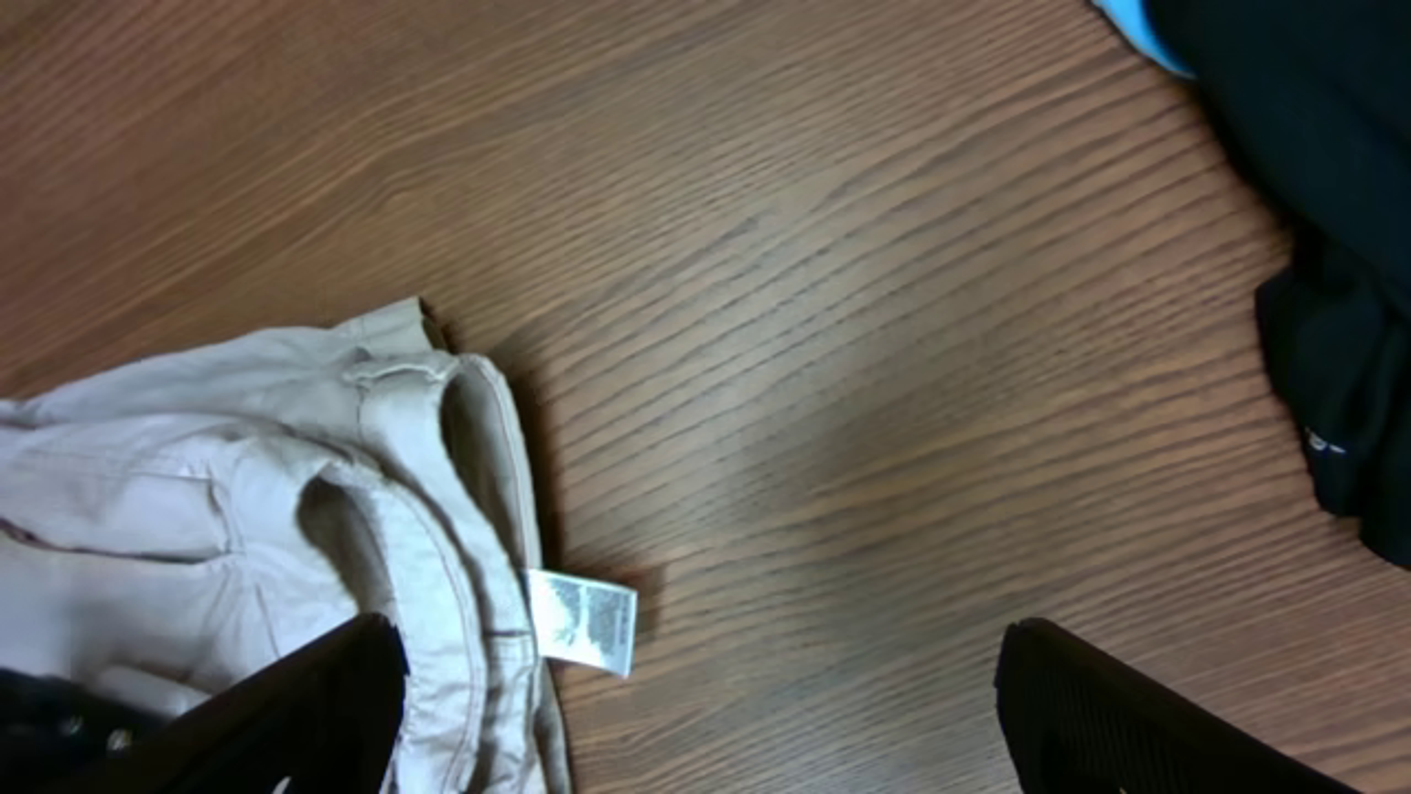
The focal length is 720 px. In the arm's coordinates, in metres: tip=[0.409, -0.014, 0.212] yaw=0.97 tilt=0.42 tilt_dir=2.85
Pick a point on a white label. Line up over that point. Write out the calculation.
White label: pixel (580, 607)
Going straight down, the gripper lands at: (768, 459)
Offset right in the picture: about -0.083 m
Offset up in the picture: about -0.068 m
Picture right, in the arm's axes = (cos(yaw), sin(yaw)) = (cos(0.97), sin(0.97)) = (0.565, 0.825)
Picture up, in the arm's axes = (-sin(yaw), cos(yaw)) = (-0.825, 0.565)
Move = offset right * picture right + offset up * picture up = -0.083 * (0.565, 0.825) + (-0.068) * (-0.825, 0.565) = (0.009, -0.107) m
New position = tip + move = (0.409, -0.014) + (0.009, -0.107) = (0.418, -0.121) m
Distance to move = sqrt(0.009^2 + (-0.107)^2) = 0.107 m
Already lined up (within 0.02 m)? 0.107 >= 0.02, so no
